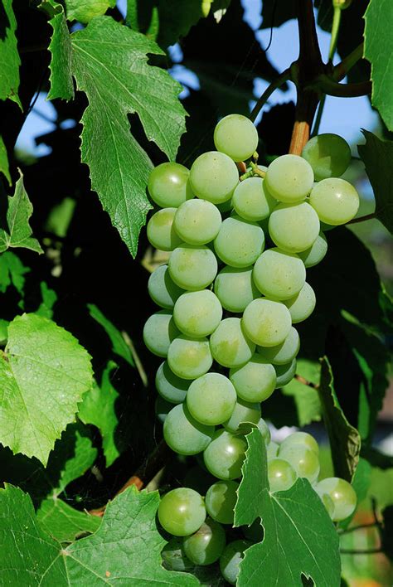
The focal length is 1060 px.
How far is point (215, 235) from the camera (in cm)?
36.9
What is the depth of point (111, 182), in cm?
36.8
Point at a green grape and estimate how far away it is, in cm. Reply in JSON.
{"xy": [278, 274], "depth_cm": 36.0}
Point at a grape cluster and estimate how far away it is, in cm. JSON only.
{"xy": [236, 310], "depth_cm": 37.5}
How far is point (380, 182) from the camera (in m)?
0.405
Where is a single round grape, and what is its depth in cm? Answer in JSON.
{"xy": [186, 432], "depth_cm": 37.6}
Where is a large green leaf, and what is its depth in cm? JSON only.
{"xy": [111, 109], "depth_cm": 38.1}
